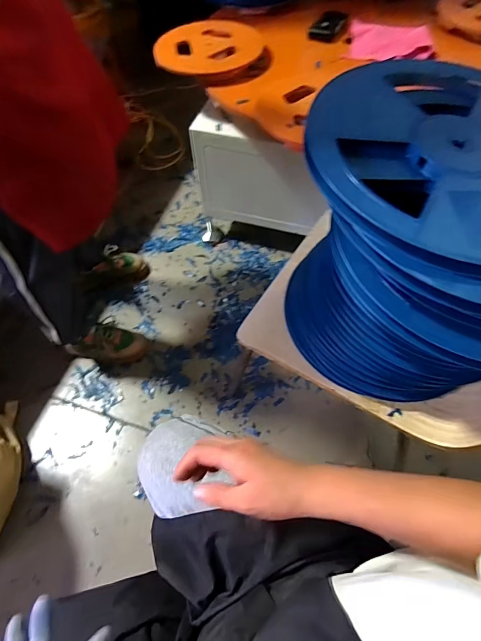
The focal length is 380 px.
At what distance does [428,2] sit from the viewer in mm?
1032

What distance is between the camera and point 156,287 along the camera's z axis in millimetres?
1200

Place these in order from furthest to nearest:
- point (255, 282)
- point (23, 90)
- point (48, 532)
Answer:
point (255, 282) > point (48, 532) > point (23, 90)

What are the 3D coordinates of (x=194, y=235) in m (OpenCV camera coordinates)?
(-0.157, -0.293, 1.291)

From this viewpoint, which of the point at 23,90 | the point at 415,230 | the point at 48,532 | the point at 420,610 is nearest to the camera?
the point at 420,610

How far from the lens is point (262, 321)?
673 millimetres

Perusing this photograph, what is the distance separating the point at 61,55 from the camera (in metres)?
0.55

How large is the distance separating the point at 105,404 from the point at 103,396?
0.03 meters

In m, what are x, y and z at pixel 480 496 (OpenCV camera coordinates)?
(0.204, 0.149, 0.319)

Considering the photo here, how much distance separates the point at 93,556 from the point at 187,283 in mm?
760

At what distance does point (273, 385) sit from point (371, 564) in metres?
0.66

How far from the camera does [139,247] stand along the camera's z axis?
1298 mm

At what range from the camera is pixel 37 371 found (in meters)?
1.05

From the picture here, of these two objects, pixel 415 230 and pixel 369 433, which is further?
pixel 369 433

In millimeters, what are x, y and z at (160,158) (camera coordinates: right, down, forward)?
(-301, -616, 1427)

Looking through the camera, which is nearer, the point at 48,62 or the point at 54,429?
the point at 48,62

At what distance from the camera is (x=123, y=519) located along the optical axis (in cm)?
90.7

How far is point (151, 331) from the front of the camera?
1115mm

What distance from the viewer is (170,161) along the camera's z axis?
1.45m

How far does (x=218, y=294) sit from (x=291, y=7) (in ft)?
2.78

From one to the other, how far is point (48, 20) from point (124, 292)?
31.44 inches

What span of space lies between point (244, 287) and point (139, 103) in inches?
38.99

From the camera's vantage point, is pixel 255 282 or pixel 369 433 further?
pixel 255 282
